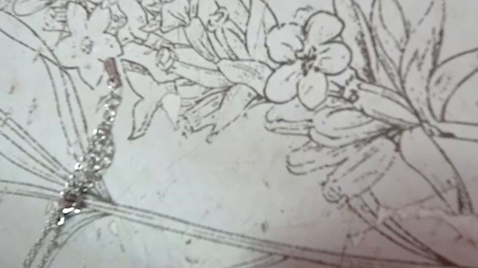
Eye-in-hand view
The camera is 4.5 inches above the work surface.
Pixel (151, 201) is 0.0 inches above the work surface.
